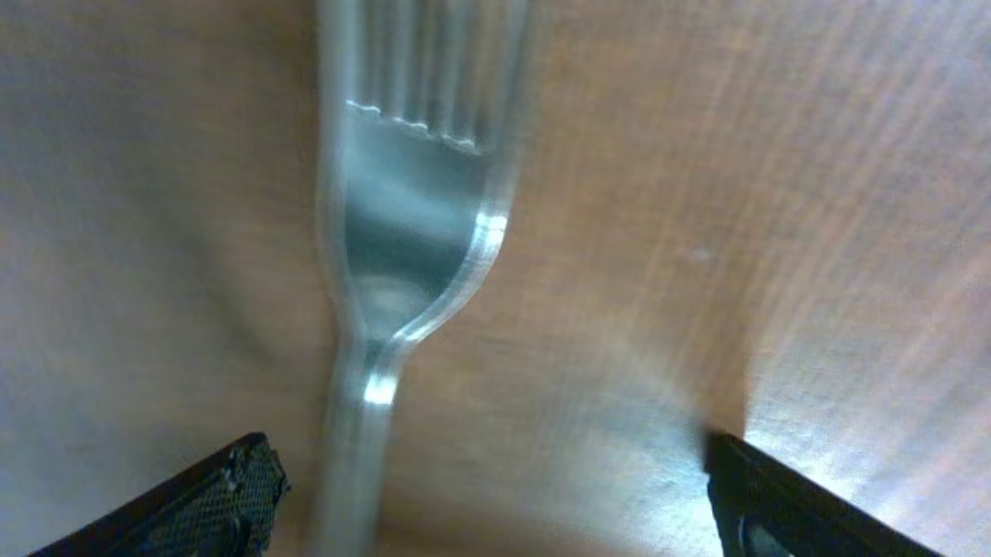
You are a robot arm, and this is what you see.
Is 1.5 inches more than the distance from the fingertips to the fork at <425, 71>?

No

